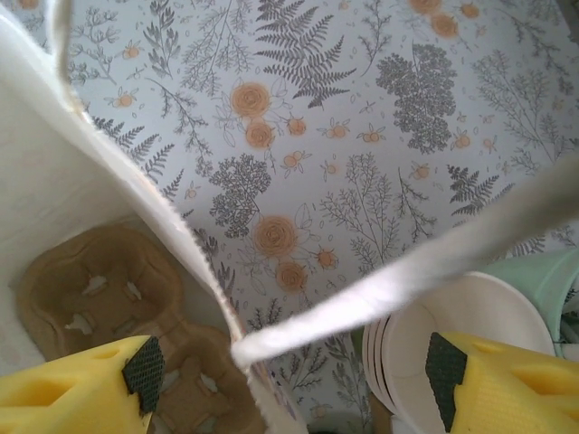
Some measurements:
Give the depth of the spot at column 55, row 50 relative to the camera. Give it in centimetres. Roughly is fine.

37 cm.

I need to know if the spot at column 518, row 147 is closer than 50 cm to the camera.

Yes.

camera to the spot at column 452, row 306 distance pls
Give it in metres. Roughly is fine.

0.19 m.

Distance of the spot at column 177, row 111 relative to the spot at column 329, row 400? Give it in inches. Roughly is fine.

13 in.

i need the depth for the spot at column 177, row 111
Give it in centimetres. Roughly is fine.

37 cm.

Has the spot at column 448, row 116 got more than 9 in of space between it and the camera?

Yes.

